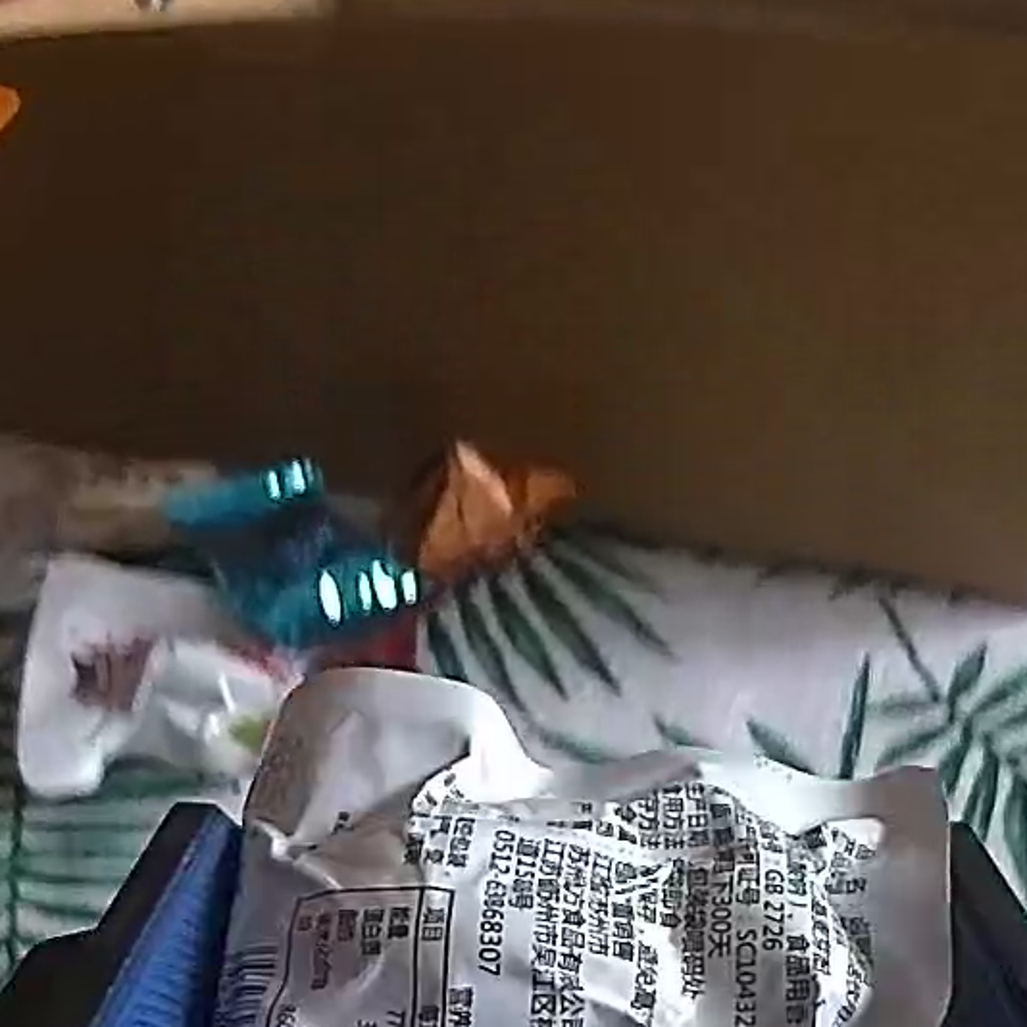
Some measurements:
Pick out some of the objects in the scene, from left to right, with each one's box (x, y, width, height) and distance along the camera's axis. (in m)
1. white candy packet: [15, 556, 289, 242], 0.223 m
2. orange candy wrapper: [412, 440, 165, 147], 0.244 m

